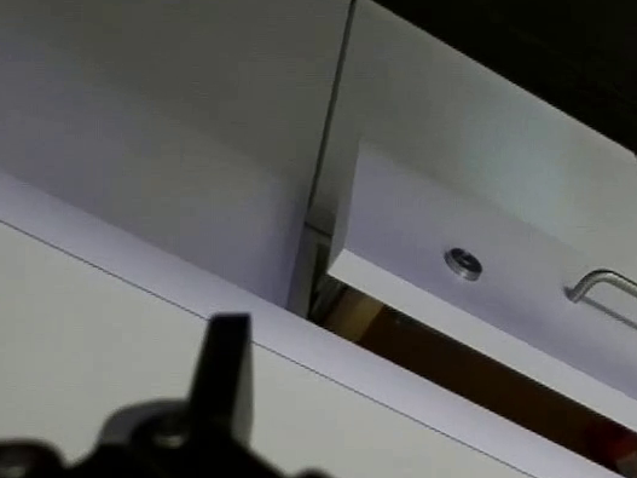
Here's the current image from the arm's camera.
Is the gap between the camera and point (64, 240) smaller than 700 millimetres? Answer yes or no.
yes
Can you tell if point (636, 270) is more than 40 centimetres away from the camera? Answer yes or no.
yes
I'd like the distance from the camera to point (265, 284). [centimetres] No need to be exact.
53 centimetres
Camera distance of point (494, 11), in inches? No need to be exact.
50 inches
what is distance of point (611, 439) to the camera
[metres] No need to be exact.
0.54 metres
